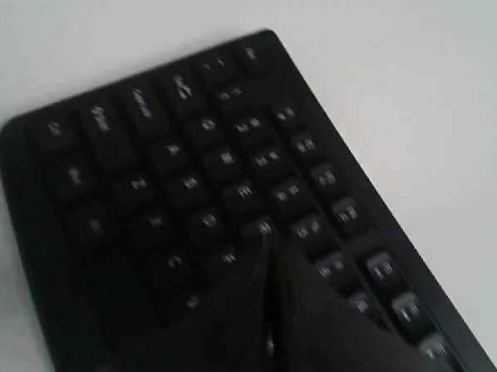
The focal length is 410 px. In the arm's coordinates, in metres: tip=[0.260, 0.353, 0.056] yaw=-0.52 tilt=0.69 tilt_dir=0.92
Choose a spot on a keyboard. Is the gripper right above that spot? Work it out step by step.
Keyboard: at (141, 180)
Where the gripper would land: (254, 294)
Error right in the picture ≈ -0.049 m
Error up in the picture ≈ 0.046 m
Picture right, in the arm's axes = (cos(yaw), sin(yaw)) = (cos(-0.52), sin(-0.52)) = (0.868, -0.497)
Picture up, in the arm's axes = (-sin(yaw), cos(yaw)) = (0.497, 0.868)
Move = error right * picture right + error up * picture up = -0.049 * (0.868, -0.497) + 0.046 * (0.497, 0.868) = (-0.020, 0.064) m
Goal = tip + move = (0.260, 0.353) + (-0.020, 0.064) = (0.240, 0.417) m
Distance to move = sqrt((-0.020)^2 + 0.064^2) = 0.067 m
Lined up (within 0.02 m)? 0.067 >= 0.02, so no
